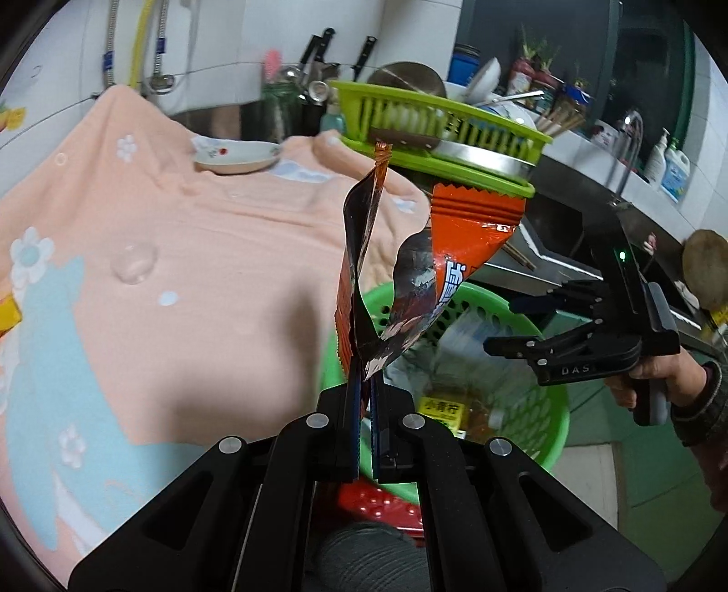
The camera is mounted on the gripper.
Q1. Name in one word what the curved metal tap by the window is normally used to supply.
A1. Water

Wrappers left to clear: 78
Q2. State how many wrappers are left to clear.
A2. There are 78 wrappers left to clear.

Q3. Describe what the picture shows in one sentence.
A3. A black gripper holds a torn orange wrapper above a green basket of rubbish in a kitchen, beside a surface covered with a peach flowered cloth, while a hand holds another gripper on the right.

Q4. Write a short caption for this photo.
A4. Gripper holding a torn wrapper over a bin

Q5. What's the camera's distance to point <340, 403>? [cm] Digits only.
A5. 8.8

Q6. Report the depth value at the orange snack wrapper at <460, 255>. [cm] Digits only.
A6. 9.6

